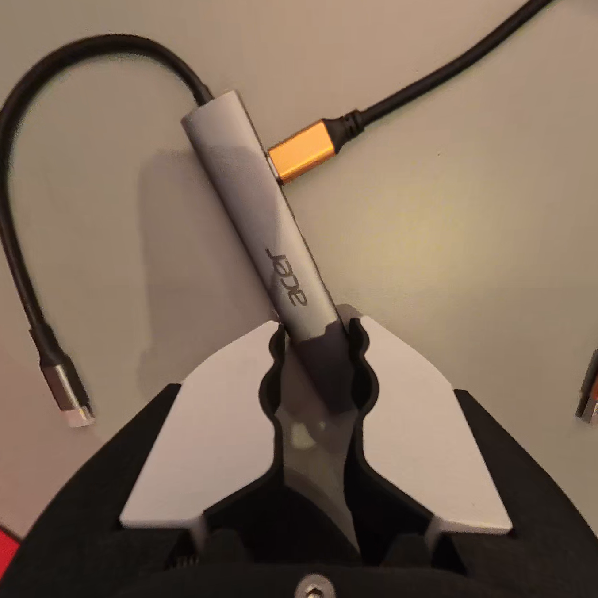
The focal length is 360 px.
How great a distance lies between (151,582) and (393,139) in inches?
5.46

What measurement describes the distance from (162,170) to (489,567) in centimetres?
14.7

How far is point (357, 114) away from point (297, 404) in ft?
0.365

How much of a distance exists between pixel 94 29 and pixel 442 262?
0.140 m

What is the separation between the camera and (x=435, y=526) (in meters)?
0.056

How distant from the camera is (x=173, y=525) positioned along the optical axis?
5.8cm

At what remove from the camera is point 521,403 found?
0.146 metres

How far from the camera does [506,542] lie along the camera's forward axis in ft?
0.173

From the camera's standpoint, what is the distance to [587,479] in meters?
0.150

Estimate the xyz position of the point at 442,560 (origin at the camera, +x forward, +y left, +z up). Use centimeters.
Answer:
(5.5, -2.5, -4.6)

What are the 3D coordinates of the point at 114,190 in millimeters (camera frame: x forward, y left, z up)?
(141, 66, 37)

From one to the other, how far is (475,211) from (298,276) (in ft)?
0.229

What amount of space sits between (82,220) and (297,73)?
0.306 ft

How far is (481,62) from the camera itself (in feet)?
0.414

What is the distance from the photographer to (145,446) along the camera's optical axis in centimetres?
7.4

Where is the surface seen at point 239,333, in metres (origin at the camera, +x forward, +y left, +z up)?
(0.148, 0.024, -0.016)

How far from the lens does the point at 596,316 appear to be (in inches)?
5.40

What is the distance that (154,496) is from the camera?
6.3 centimetres
